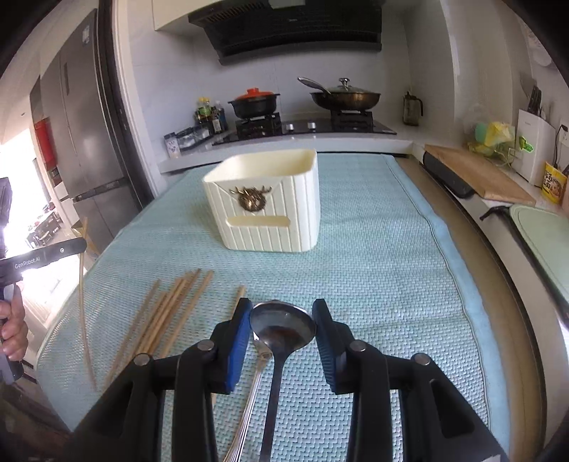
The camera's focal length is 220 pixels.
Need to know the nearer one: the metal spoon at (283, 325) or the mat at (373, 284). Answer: metal spoon
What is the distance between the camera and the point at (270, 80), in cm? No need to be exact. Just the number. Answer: 99
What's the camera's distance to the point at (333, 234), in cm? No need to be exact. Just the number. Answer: 36
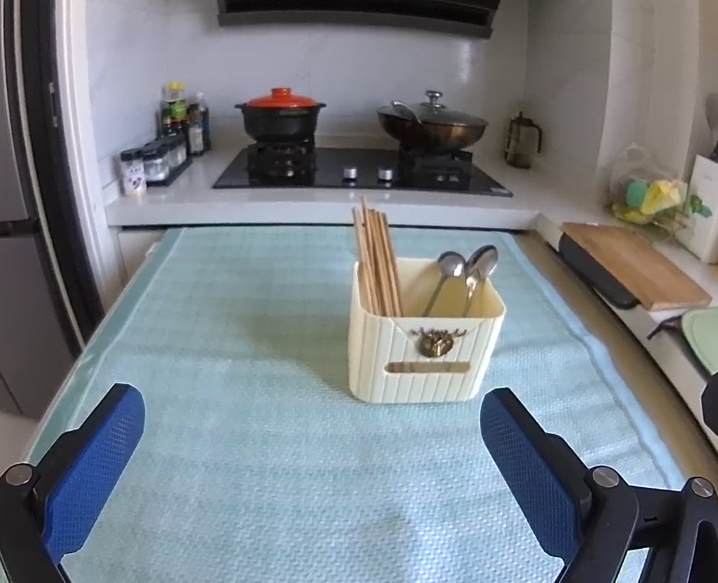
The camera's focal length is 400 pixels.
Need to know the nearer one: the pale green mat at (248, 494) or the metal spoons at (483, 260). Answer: pale green mat
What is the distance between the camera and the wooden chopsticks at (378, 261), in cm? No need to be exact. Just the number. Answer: 49
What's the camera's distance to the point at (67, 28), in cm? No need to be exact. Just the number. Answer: 51
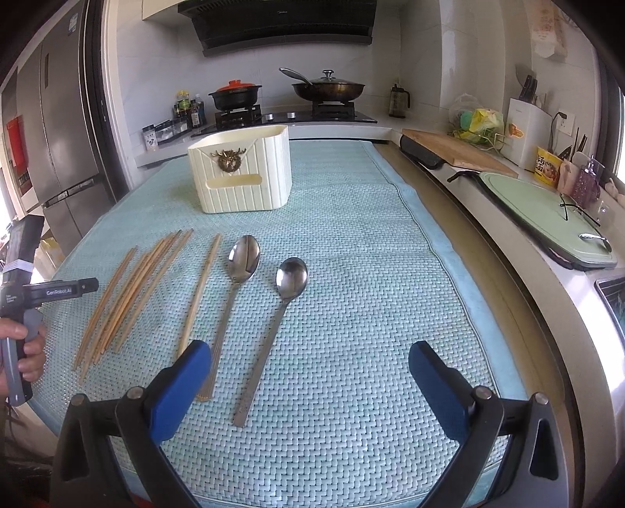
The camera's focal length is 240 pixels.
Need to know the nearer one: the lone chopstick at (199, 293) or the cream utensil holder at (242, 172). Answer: lone chopstick
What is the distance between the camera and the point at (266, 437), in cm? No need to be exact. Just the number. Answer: 15
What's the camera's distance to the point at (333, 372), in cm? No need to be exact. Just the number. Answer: 19
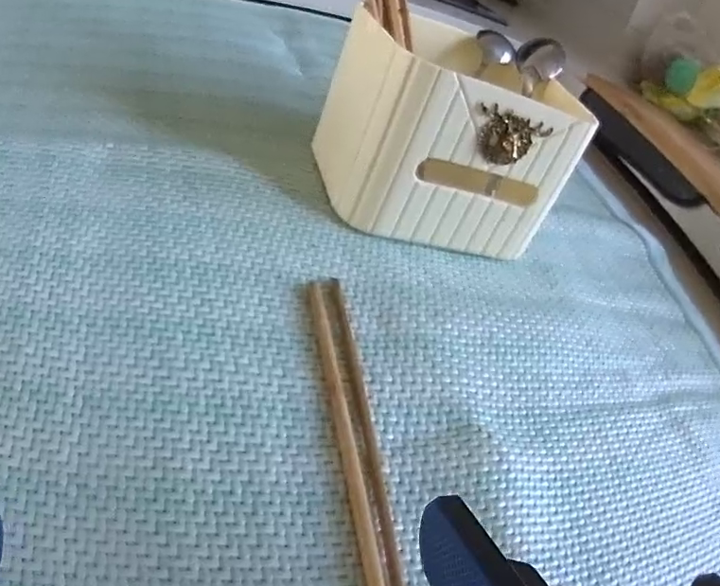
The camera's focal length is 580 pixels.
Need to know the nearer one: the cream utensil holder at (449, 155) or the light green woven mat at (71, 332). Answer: light green woven mat
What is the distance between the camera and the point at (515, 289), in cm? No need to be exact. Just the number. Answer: 42
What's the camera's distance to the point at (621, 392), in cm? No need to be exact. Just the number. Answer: 38
